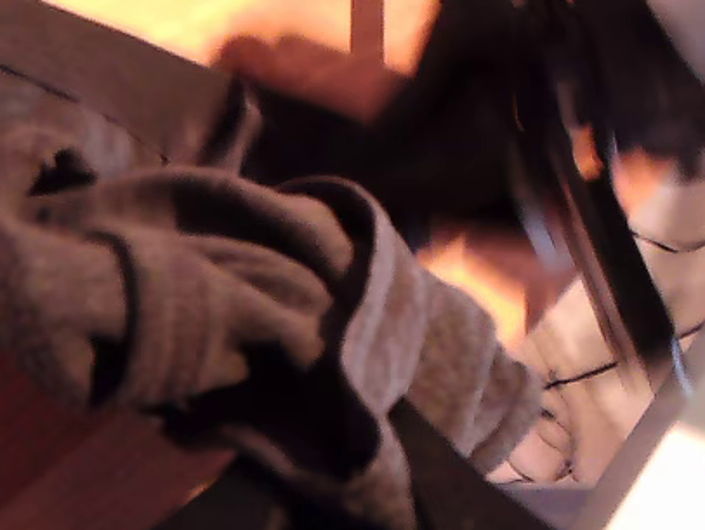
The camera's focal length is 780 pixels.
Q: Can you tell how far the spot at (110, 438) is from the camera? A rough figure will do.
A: Close to 238 mm.
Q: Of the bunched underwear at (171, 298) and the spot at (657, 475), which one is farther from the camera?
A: Farther: the spot at (657, 475)
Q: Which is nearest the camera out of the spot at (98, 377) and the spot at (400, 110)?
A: The spot at (98, 377), I think.
